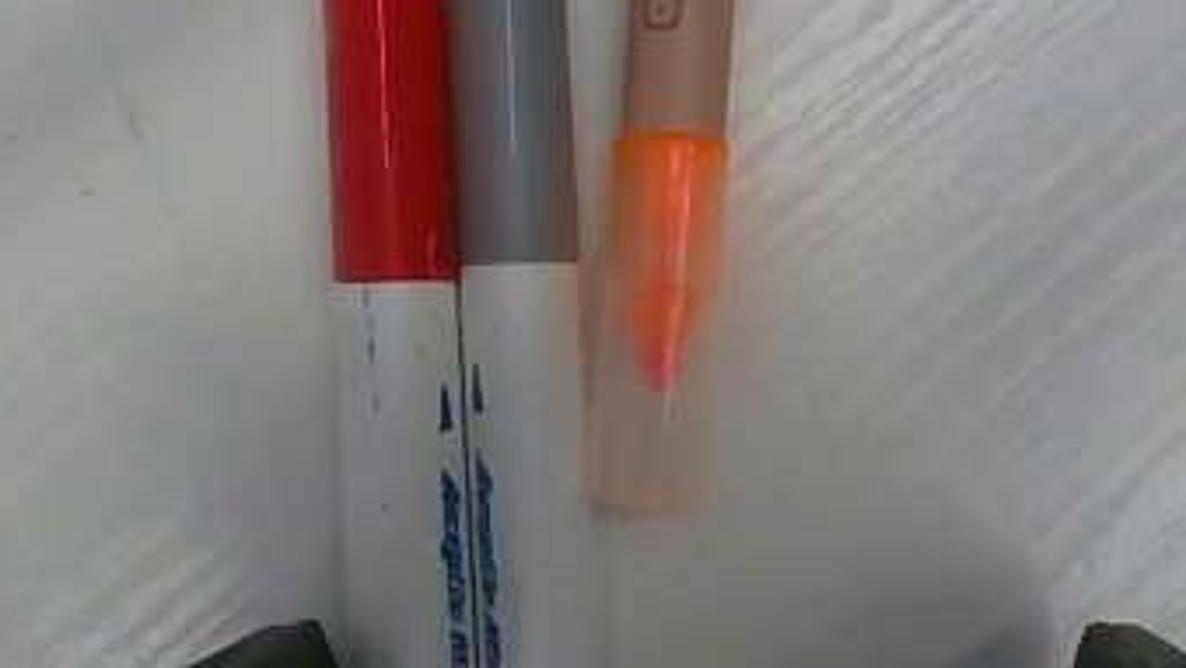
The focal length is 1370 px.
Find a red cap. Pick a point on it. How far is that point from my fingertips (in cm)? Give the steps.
Where the fingertips would meet: at (701, 644), depth ≈ 14.9 cm
Red cap: at (383, 29), depth ≈ 13.3 cm
Forward = object depth - fingertip depth = 13.3 - 14.9 = -1.6 cm
Right of the fingertips ≈ -3.0 cm
Down from the fingertips ≈ -6.2 cm
Total distance = sqrt(forward^2 + right^2 + down^2) = sqrt((-1.6)^2 + (-3.0)^2 + (-6.2)^2) = 7.1 cm
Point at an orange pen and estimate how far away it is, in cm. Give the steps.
Position in the image: (669, 152)
Edge pixels: (629, 68), (730, 76)
Size in the image = sqrt((730 - 629)^2 + (76 - 68)^2) = 101 px
Real size ≈ 1.0 cm
Depth = focal length * real size / size in the image = 1370 * 1.0 / 101 = 13.6 cm
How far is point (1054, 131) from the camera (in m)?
0.150
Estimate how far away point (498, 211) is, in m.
0.137
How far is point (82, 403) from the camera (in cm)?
14.4
